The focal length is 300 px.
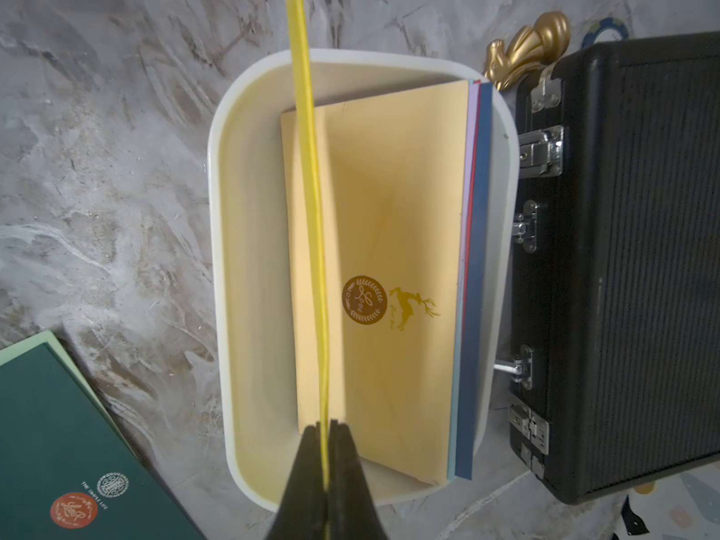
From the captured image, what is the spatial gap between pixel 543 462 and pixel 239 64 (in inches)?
13.80

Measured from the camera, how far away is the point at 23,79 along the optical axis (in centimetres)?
15.4

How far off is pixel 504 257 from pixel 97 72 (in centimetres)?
26.0

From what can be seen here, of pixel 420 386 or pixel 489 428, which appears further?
pixel 489 428

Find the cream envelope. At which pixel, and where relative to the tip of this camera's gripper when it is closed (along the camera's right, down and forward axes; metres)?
(392,209), offset (0.027, -0.081, 0.075)

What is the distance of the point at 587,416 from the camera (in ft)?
0.75

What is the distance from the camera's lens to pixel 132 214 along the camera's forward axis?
0.601 ft

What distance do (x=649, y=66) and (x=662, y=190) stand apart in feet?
0.22

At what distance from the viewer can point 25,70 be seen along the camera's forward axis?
0.504ft

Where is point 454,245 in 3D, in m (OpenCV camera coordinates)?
(0.049, -0.012, 0.165)

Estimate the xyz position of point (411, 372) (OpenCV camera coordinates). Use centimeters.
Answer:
(3.0, 5.7, 18.8)

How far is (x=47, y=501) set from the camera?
20.1 centimetres

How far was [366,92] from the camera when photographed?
16.1 centimetres

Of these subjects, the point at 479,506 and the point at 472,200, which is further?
the point at 479,506

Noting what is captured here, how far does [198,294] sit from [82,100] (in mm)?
130

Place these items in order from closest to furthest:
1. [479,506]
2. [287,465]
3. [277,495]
1. [277,495]
2. [287,465]
3. [479,506]

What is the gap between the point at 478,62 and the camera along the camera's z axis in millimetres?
223

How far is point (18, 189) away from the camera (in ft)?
0.54
